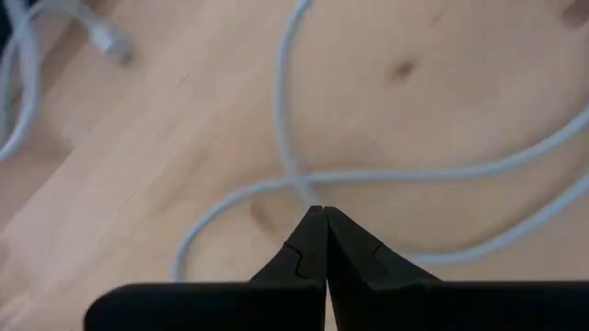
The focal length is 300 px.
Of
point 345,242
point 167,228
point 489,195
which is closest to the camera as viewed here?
point 345,242

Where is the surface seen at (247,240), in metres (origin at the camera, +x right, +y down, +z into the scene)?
(-0.024, 0.034, 0.141)

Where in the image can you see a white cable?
(304, 175)

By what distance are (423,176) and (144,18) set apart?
156mm

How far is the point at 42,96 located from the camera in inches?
6.10

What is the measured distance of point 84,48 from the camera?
0.152 m

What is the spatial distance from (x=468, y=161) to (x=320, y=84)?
0.074 meters

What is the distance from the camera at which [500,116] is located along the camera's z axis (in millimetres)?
129

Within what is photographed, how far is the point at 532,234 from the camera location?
12.2cm

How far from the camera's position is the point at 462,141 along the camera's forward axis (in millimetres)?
130

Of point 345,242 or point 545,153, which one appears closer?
point 345,242

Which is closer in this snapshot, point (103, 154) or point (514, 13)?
point (514, 13)

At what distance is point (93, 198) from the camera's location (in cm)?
15.1

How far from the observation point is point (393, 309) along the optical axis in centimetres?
4.7

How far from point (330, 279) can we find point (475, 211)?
7.8 centimetres

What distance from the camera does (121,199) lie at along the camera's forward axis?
149mm

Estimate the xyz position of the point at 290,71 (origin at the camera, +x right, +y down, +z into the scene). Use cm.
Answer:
(-0.3, -4.6, 14.0)

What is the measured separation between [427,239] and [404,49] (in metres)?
0.085
